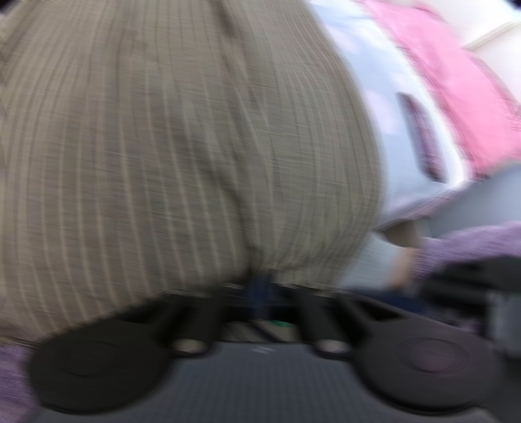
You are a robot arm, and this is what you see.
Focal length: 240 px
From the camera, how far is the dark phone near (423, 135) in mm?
310

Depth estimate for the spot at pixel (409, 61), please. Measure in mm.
473

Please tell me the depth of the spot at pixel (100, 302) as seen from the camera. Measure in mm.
107

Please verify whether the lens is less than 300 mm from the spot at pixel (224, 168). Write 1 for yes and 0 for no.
1

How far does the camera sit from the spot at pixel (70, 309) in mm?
97

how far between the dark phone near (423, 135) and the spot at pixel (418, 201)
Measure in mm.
115

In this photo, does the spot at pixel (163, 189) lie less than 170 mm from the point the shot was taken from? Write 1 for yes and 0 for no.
1

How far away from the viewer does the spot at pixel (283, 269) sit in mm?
167

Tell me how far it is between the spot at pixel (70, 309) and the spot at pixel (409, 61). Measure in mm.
799

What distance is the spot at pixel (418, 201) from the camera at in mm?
293

